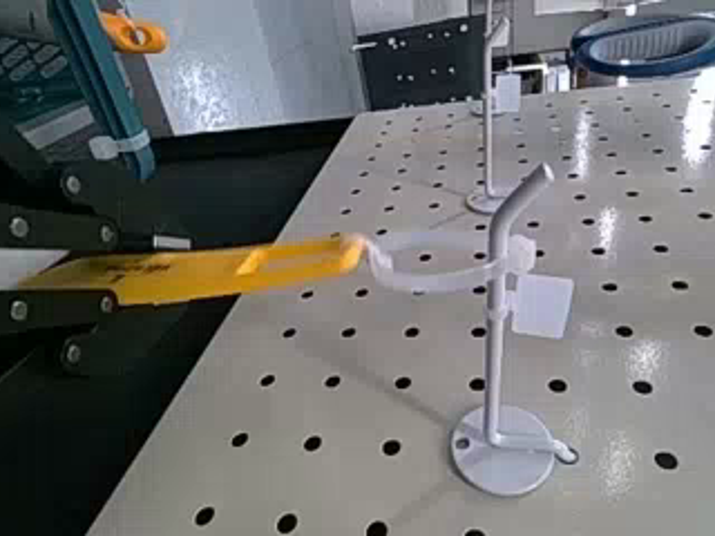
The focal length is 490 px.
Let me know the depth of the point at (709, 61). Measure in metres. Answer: 0.195 metres
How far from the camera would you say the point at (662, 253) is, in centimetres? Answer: 22.2 centimetres
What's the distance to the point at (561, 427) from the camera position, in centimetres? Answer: 15.8 centimetres
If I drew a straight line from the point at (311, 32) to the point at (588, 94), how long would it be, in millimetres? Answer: 3536 millimetres
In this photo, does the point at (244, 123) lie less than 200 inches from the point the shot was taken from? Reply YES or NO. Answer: YES
